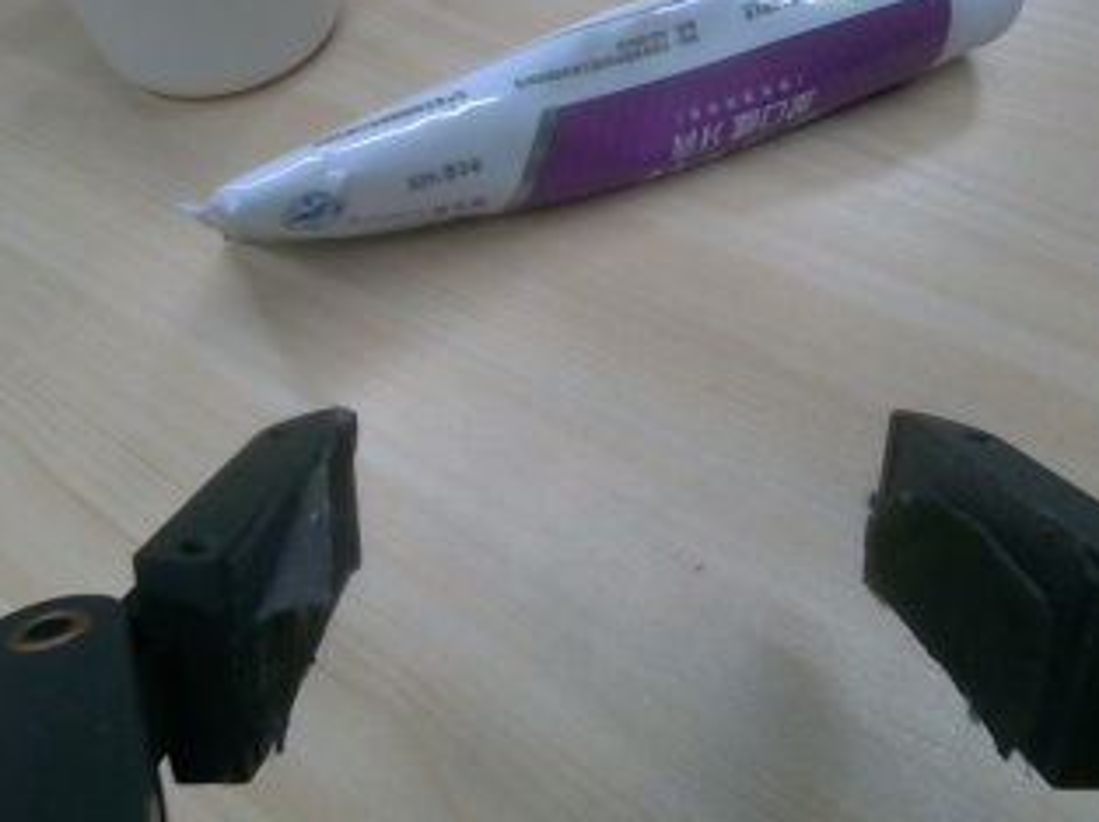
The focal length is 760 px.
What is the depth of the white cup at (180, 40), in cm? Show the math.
Real span: about 6.1 cm
Opposite edges: (92, 40), (323, 40)
Span in the image = 323 - 92 = 231 px
Distance = focal length * real span / span in the image = 760 * 6.1 / 231 = 20.1 cm
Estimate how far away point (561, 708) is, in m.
0.123
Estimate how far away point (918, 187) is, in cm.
17.7
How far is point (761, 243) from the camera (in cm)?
17.2
